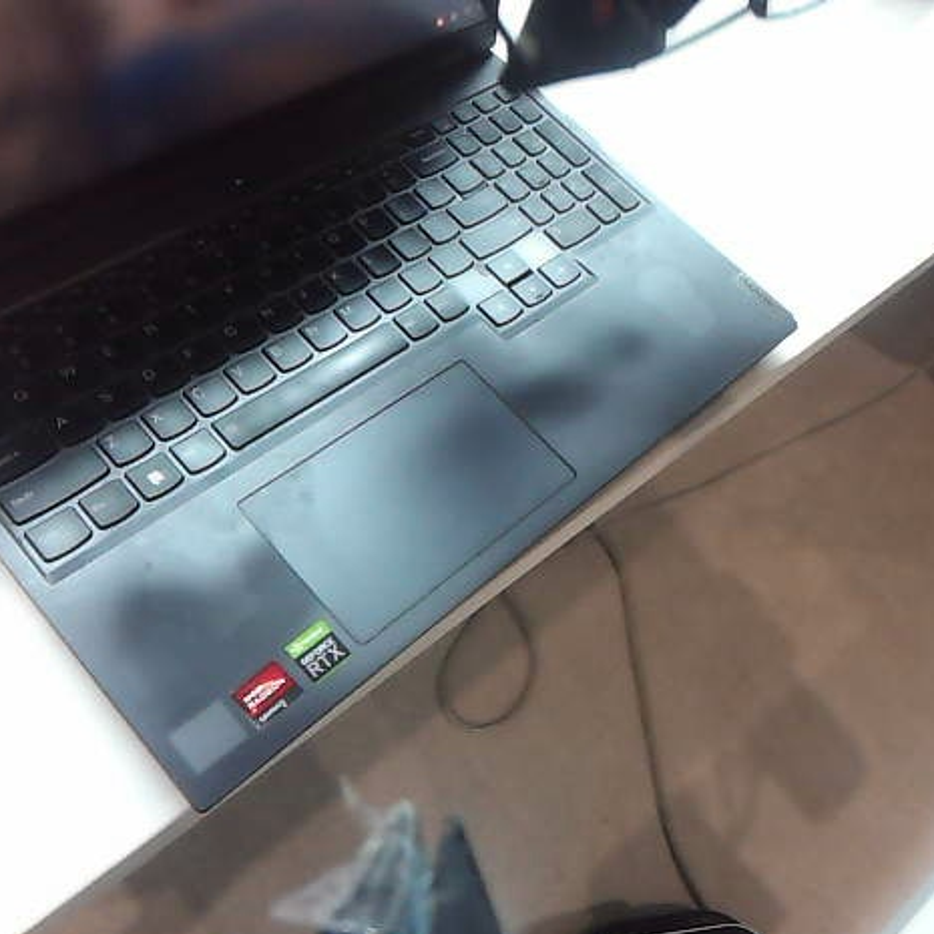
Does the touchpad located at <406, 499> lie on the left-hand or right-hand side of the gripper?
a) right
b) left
b
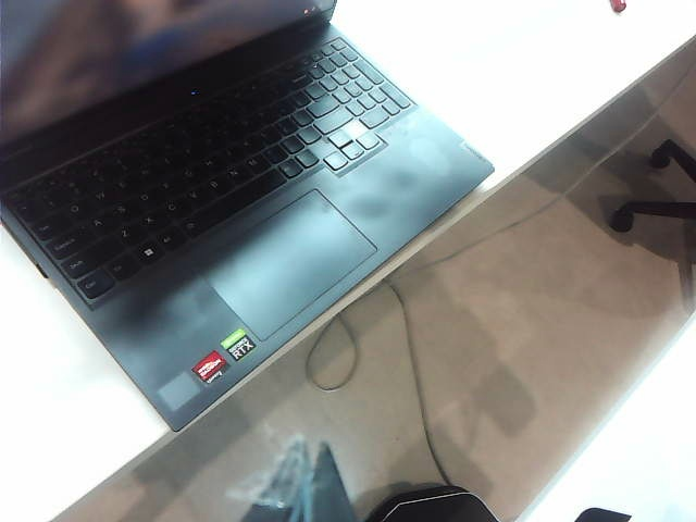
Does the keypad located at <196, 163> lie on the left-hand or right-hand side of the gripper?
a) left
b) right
a
